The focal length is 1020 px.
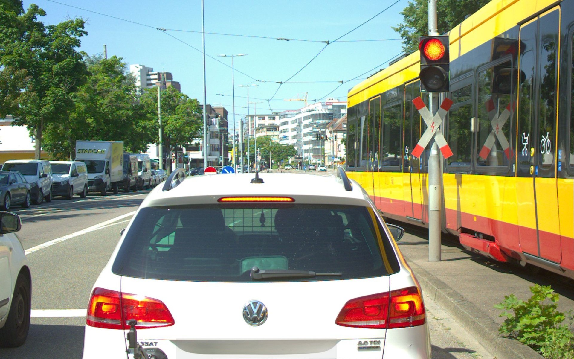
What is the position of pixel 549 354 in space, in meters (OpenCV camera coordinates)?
(1.81, 1.21, 7.02)

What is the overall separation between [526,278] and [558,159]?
2598mm

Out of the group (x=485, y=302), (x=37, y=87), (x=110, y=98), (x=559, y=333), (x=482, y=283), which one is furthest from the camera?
(x=110, y=98)

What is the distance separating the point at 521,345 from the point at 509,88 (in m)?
4.79

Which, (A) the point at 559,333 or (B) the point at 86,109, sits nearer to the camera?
(A) the point at 559,333

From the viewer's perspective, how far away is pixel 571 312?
9087mm

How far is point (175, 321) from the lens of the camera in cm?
474

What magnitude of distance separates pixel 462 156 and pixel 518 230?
2.57 metres

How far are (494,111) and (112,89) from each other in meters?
52.5

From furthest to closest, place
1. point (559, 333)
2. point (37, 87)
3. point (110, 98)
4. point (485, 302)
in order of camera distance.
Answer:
1. point (110, 98)
2. point (37, 87)
3. point (485, 302)
4. point (559, 333)

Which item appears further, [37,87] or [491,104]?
[37,87]

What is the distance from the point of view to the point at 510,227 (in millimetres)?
11462

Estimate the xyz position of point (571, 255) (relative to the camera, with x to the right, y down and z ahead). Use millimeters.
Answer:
(2567, 706, 9193)

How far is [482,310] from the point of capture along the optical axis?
31.0 ft

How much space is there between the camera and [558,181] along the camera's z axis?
9.70 meters

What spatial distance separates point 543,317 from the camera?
7.67m

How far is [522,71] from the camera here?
12058 mm

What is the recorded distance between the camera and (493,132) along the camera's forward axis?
13.3 m

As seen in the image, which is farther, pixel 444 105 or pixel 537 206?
pixel 444 105

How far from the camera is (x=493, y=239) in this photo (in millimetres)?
12402

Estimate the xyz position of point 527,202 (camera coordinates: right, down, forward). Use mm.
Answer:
(2516, 274, 10647)

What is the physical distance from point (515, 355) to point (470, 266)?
5.75 meters

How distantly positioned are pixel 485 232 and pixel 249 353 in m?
8.89
